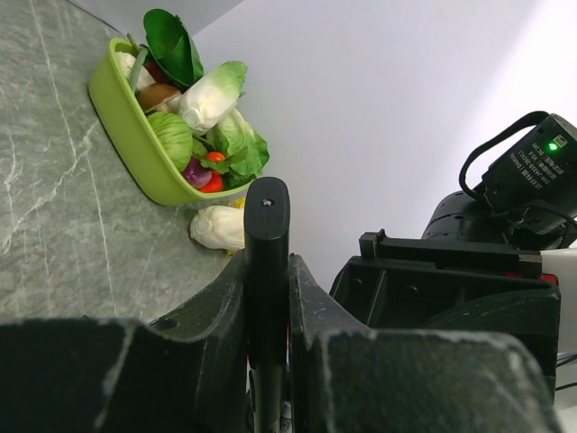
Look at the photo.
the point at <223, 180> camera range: 73.6 centimetres
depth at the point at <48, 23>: 51.9 centimetres
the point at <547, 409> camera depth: 3.0 centimetres
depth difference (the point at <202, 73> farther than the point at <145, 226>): 14.1 centimetres
